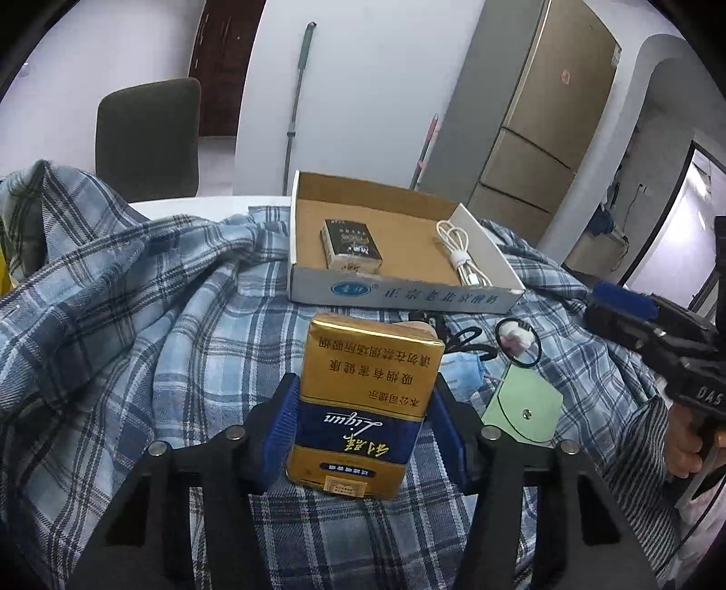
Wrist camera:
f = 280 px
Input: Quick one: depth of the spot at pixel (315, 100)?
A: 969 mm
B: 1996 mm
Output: A
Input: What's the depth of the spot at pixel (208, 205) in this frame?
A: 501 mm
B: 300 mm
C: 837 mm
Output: B
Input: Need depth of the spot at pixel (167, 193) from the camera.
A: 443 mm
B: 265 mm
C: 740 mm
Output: C
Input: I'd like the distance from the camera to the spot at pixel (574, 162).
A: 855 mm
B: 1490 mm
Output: A
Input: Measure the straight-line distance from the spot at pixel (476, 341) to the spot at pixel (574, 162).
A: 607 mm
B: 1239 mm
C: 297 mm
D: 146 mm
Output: B
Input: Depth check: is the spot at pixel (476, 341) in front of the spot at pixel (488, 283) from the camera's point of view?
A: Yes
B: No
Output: A
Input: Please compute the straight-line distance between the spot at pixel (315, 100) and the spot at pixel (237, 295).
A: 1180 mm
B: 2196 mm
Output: A
